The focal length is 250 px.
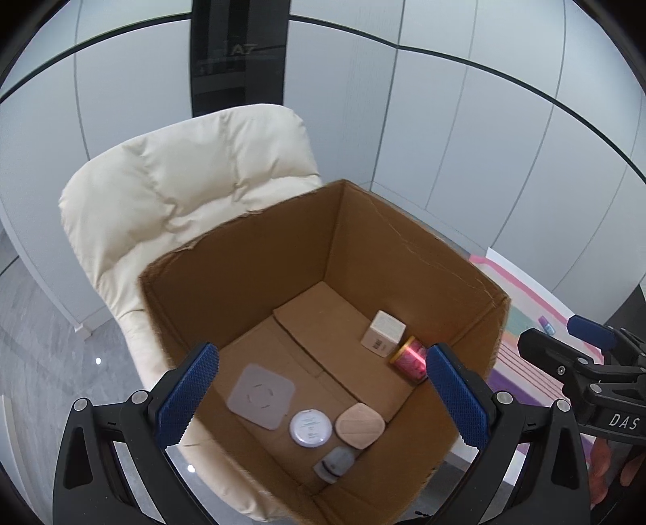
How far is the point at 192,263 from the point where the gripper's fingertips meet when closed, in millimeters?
166

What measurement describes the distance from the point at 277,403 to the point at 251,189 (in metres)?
0.398

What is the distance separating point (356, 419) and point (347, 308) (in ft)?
0.674

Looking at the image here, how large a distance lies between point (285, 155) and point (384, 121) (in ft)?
3.862

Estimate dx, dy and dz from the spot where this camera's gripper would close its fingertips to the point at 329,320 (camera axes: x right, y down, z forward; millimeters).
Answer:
(16, 47, 296)

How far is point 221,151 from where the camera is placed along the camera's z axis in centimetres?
39.5

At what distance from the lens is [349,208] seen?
352 millimetres

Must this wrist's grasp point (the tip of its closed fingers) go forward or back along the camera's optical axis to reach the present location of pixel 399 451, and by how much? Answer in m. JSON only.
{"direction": "forward", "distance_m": 0.055}

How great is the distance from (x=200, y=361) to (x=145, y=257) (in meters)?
0.329

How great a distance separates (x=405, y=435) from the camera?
211mm

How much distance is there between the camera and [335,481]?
237mm

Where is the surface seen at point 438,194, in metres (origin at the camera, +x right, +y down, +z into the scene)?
(0.687, -0.459, 1.278)

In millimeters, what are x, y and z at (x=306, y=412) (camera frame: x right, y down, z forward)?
(-20, 187, 295)

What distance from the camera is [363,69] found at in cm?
91.4

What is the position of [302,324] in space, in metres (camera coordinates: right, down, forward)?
(-0.031, 0.085, 0.408)

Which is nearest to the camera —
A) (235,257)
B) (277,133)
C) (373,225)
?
(235,257)

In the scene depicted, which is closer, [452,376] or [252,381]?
[452,376]

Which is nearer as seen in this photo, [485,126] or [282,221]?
[282,221]

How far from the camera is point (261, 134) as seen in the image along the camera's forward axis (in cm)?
42.3

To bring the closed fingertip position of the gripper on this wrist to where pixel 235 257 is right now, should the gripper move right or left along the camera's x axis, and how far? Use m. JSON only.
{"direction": "left", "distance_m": 0.097}

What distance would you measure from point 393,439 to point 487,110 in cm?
135.0

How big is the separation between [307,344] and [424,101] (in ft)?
4.478

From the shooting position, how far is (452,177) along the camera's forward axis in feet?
3.791

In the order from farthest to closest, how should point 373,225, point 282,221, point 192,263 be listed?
1. point 373,225
2. point 282,221
3. point 192,263

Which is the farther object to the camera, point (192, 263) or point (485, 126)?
point (485, 126)

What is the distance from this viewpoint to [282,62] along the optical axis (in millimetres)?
676

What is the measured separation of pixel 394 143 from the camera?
1.326 meters
